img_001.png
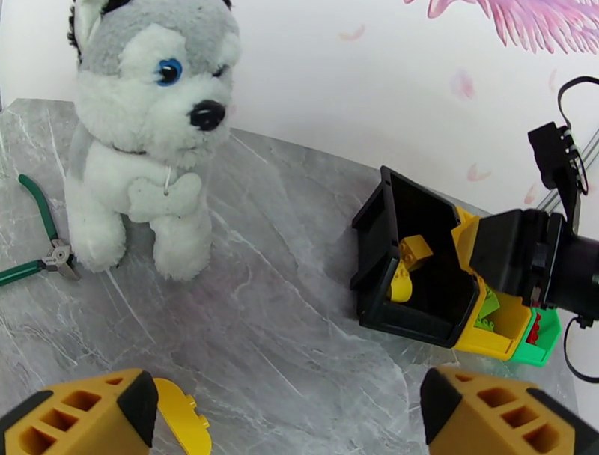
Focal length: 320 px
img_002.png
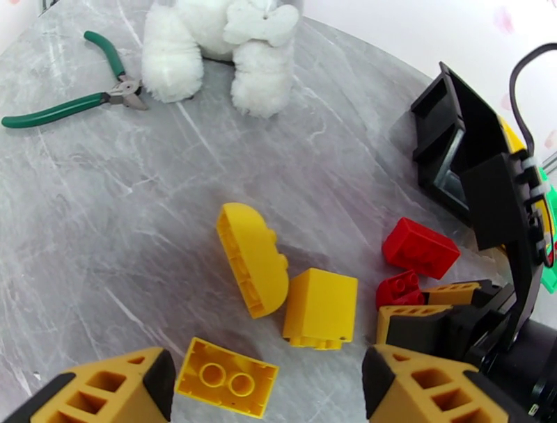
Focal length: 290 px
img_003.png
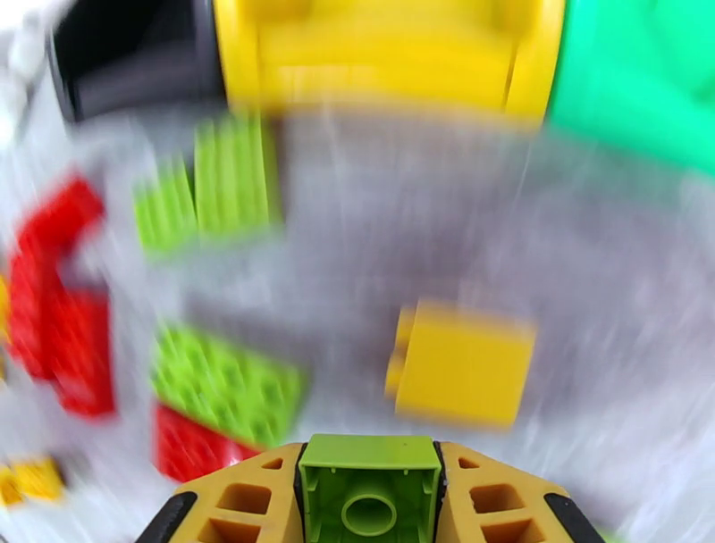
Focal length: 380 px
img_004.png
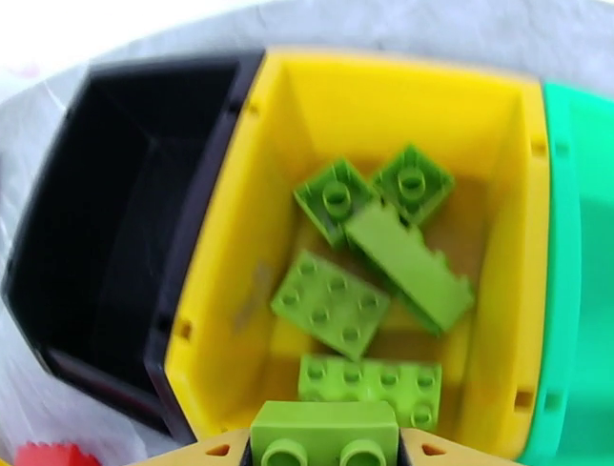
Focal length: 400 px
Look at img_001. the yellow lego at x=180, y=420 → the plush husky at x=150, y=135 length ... 16.7 centimetres.
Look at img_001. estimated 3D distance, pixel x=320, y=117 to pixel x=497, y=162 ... 37.5 centimetres.
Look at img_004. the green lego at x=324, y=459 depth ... 7.2 centimetres.
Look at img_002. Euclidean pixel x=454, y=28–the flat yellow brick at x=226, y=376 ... 53.1 centimetres.
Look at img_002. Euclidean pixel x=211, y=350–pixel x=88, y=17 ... 39.1 centimetres.
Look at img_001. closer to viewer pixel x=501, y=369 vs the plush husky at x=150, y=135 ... The plush husky at x=150, y=135.
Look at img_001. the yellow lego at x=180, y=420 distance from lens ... 15.9 centimetres.
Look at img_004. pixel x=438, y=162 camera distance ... 19.6 centimetres.
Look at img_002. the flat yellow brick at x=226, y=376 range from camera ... 13.5 centimetres.
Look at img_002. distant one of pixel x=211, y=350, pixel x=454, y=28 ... Pixel x=454, y=28.
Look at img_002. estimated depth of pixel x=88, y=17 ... 23.7 centimetres.
